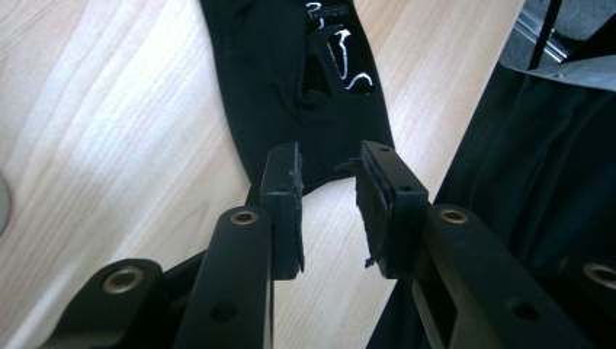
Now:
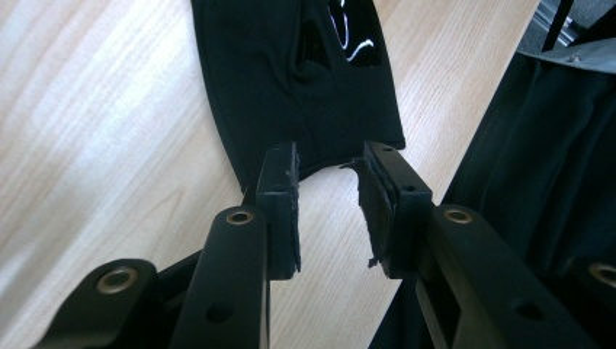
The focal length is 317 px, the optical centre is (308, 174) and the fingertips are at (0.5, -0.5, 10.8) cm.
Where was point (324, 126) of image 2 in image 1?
[327, 145]
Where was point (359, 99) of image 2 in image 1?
[357, 121]
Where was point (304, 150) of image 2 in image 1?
[310, 164]
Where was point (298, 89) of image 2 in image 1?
[305, 115]
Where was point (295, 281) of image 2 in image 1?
[300, 281]
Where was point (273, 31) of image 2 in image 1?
[282, 65]
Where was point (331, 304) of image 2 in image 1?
[336, 304]
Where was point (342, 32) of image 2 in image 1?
[341, 65]
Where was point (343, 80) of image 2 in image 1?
[343, 106]
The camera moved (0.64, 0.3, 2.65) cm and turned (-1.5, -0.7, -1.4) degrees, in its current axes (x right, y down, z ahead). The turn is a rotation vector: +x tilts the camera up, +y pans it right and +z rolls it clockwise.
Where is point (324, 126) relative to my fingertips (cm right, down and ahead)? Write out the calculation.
Match in image 1: (327, 145)
Lens distortion: small
Corrected for the turn = (327, 145) rotated by (1.5, 0.7, 1.4) degrees = (332, 137)
Disparity in y = 137 - 126 = 11 px
Pixels from centre = 137 - 174 = -37 px
Depth = (focal length · move down - pixels from centre · move ahead) / disparity = (317 · 0.3 - (-37) · 2.65) / 11 = (95.1 - (-98.05)) / 11 = 193.15 / 11 = 17.6 cm
Right of the camera = (x - centre x) · depth / focal length = (324 - 308) · 17.6 / 317 = 0.9 cm
Down from the camera = (y - centre y) · depth / focal length = (126 - 174) · 17.6 / 317 = -2.7 cm
From the fingertips = (right, down, depth) - fingertips = (0.9, -2.7, 17.6) - (0.5, -0.5, 10.8) = (0.4, -2.2, 6.8) cm
Between the fingers? no
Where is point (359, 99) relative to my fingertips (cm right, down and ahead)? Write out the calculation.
Match in image 1: (357, 121)
Lens distortion: small
Corrected for the turn = (357, 121) rotated by (1.5, 0.7, 1.4) degrees = (363, 114)
Disparity in y = 114 - 99 = 15 px
Pixels from centre = 114 - 174 = -60 px
Depth = (focal length · move down - pixels from centre · move ahead) / disparity = (317 · 0.3 - (-60) · 2.65) / 15 = (95.1 - (-159)) / 15 = 254.1 / 15 = 16.9 cm
Right of the camera = (x - centre x) · depth / focal length = (359 - 308) · 16.9 / 317 = 2.7 cm
Down from the camera = (y - centre y) · depth / focal length = (99 - 174) · 16.9 / 317 = -4.0 cm
From the fingertips = (right, down, depth) - fingertips = (2.7, -4.0, 16.9) - (0.5, -0.5, 10.8) = (2.2, -3.5, 6.1) cm
Between the fingers? no
